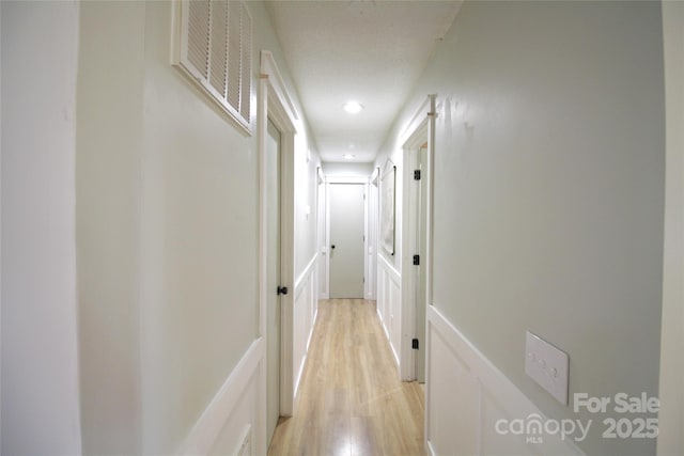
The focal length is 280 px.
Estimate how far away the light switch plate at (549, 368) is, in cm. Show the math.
Opposite edges: (526, 331), (567, 404)
Physical size ≈ 21.1 cm
Apparent size = √((567 - 526)² + (404 - 331)²) = 84 px
Distance from the camera = focal length · physical size / apparent size = 280 · 21.1 / 84 = 70.3 cm
